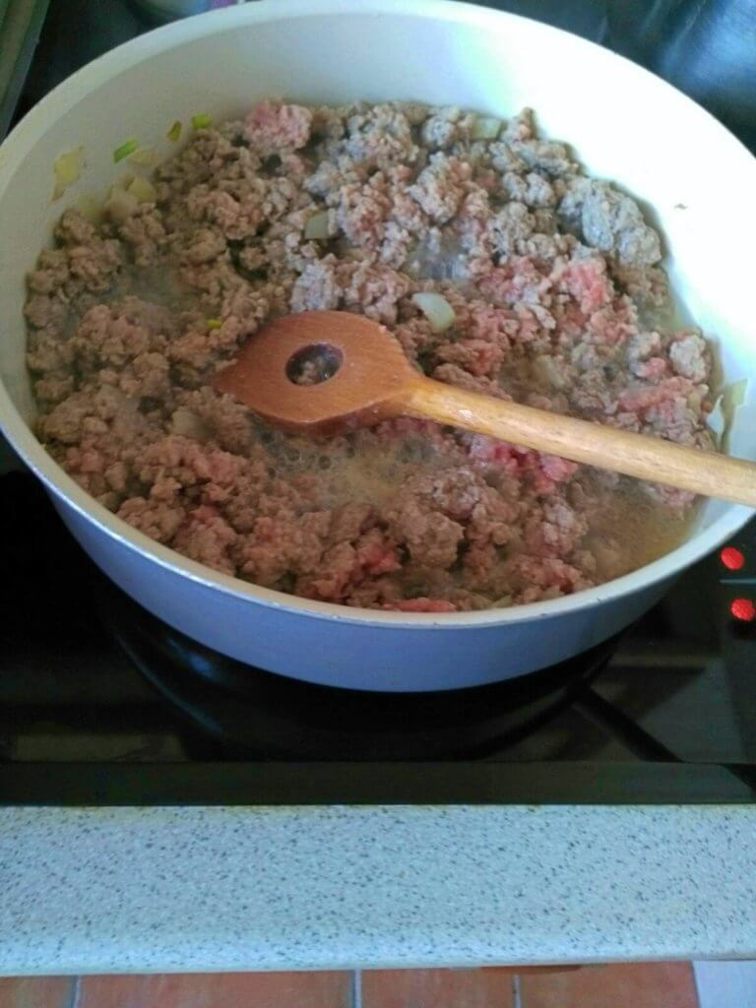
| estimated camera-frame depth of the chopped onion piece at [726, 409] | 0.517 meters |
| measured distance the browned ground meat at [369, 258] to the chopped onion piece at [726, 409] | 0.140 meters |
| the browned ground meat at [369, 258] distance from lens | 0.540 meters |
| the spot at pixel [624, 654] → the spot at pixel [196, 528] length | 0.149 meters |
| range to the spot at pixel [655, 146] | 0.541 meters |
